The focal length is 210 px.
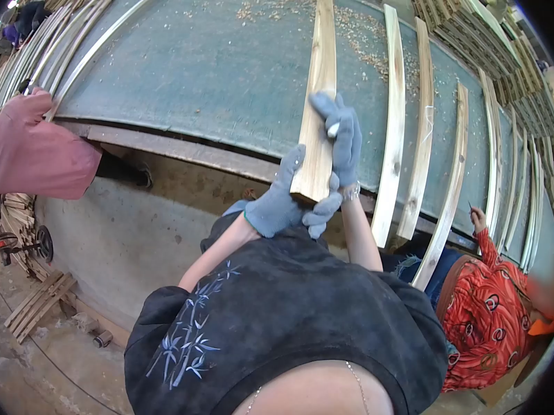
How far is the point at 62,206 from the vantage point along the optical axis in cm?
119.2

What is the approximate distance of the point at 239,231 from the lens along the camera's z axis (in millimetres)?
281

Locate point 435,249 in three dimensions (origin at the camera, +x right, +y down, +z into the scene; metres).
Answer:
(0.493, 0.126, 0.515)

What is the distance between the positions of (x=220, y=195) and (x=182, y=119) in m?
0.799

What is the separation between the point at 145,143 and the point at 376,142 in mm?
682

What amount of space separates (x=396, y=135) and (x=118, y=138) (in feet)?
2.780

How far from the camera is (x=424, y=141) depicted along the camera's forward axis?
0.516 meters

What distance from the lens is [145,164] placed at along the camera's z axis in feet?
3.922

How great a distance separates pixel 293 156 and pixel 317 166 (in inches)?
1.57

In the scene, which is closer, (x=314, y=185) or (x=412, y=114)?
(x=314, y=185)

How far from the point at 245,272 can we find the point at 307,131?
0.183 m

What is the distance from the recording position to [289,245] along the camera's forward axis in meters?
0.312

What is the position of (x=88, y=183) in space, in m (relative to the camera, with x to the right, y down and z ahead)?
(-0.763, -0.102, 0.606)

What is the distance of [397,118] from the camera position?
0.515m

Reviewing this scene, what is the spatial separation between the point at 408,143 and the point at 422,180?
12.9cm

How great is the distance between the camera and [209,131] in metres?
0.515

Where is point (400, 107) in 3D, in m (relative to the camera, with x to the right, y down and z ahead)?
(0.383, -0.303, 0.515)

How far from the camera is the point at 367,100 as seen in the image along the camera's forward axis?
0.547 metres

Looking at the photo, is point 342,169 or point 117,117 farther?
point 117,117

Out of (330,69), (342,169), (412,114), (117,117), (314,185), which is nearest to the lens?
(314,185)

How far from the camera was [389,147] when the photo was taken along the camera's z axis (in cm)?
52.2

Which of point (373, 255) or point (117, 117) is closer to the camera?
point (373, 255)

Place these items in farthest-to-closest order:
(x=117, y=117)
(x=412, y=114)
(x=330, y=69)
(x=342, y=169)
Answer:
(x=412, y=114) > (x=117, y=117) > (x=330, y=69) > (x=342, y=169)
